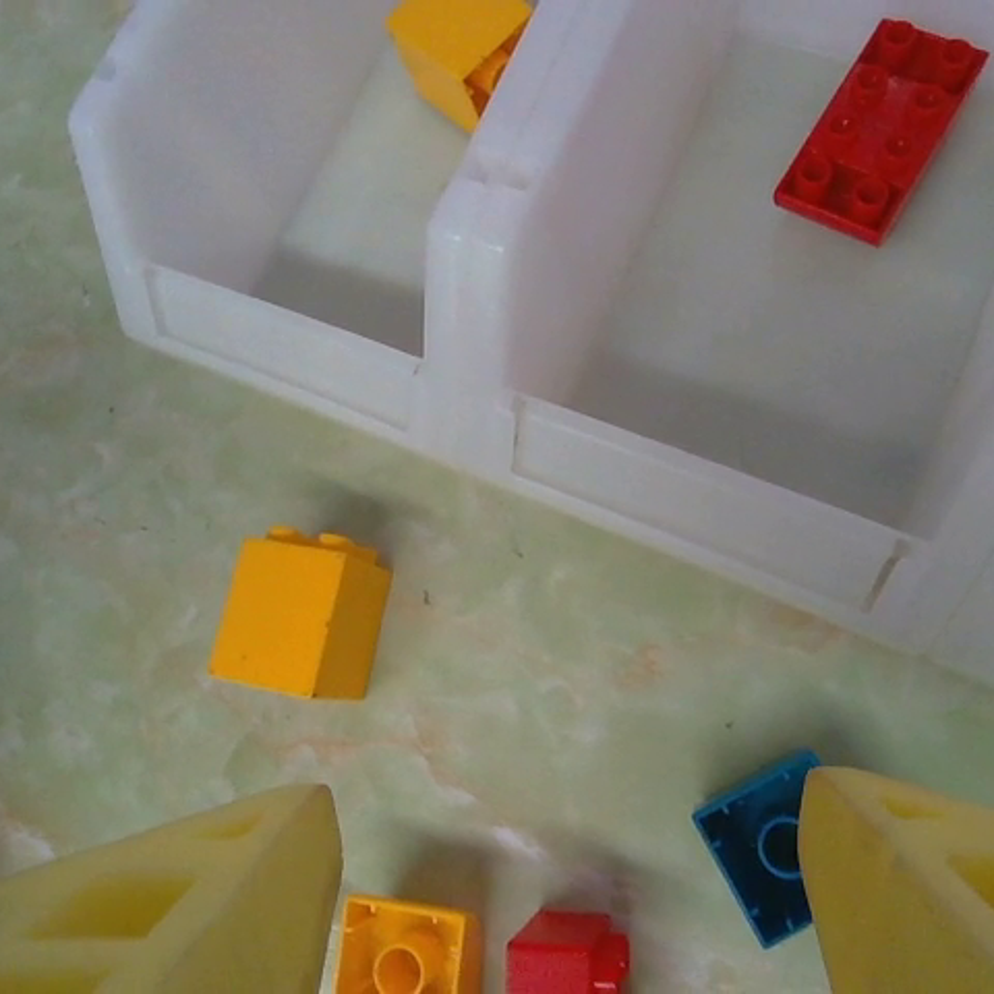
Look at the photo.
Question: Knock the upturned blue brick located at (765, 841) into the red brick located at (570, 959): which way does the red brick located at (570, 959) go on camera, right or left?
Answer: Left.

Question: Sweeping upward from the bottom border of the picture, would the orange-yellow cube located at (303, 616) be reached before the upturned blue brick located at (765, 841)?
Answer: No.

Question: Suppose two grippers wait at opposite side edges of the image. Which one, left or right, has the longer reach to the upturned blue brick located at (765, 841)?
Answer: Left.

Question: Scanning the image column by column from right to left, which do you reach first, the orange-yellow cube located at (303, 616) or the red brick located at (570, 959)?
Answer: The red brick.

